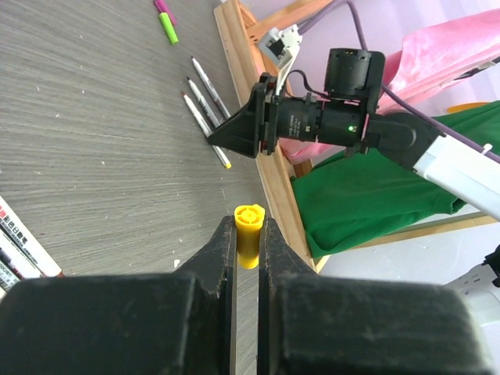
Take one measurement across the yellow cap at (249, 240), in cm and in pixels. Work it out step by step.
Real size ≈ 2.8 cm
Endpoints: (249, 205), (249, 268)
Size in pixels = 268 − 205 = 63 px
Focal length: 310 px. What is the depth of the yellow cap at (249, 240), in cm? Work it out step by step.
Distance = focal length × real size ÷ size in pixels = 310 × 2.8 ÷ 63 = 13.8 cm
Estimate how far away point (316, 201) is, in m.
0.603
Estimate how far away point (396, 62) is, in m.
0.417
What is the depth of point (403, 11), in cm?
74.3
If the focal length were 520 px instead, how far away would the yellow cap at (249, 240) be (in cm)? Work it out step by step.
Distance = focal length × real size ÷ size in pixels = 520 × 2.8 ÷ 63 = 23.1 cm
